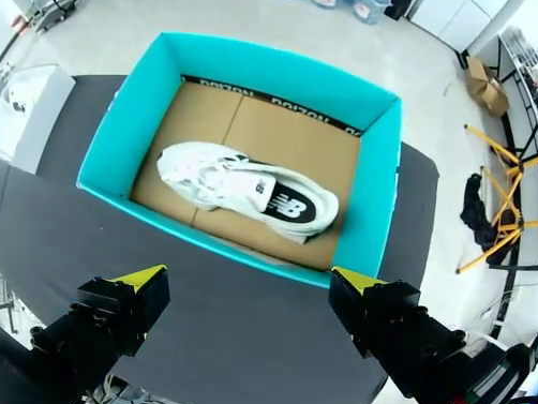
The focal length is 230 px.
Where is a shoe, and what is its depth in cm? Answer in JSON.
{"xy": [213, 176], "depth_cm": 31.3}
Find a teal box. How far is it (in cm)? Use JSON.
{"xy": [299, 79], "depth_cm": 32.8}
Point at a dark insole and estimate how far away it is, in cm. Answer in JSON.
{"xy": [289, 206], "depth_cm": 34.0}
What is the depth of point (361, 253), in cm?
27.7
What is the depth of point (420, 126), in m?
1.26
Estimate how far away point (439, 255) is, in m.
1.09
